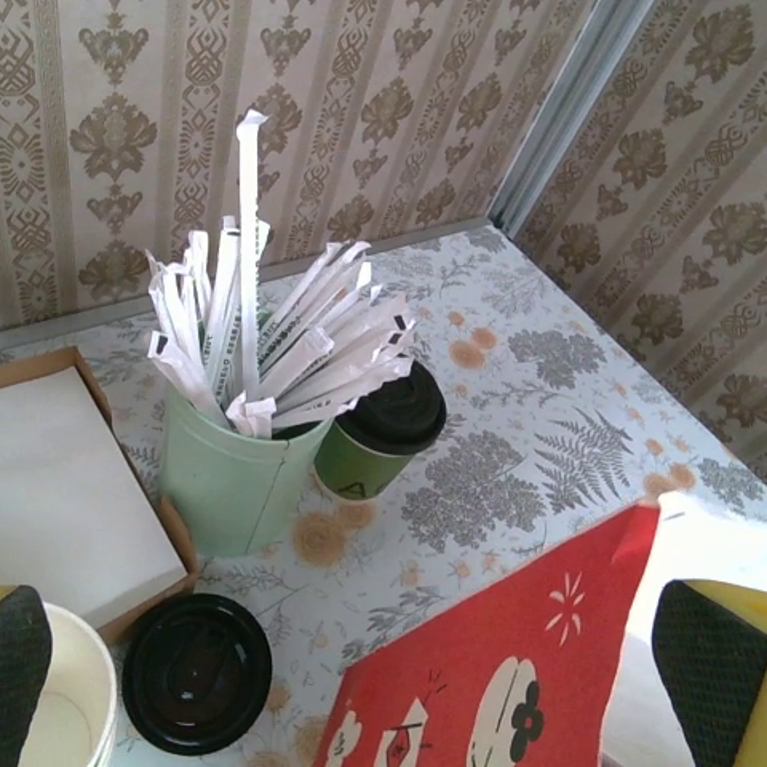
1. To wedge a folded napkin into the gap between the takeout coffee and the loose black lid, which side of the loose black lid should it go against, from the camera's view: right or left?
Right
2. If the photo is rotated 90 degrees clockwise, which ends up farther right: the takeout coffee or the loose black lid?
The takeout coffee
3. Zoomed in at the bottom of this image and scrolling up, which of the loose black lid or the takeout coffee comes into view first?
The loose black lid
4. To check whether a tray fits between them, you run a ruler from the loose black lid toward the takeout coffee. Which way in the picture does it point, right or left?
Right
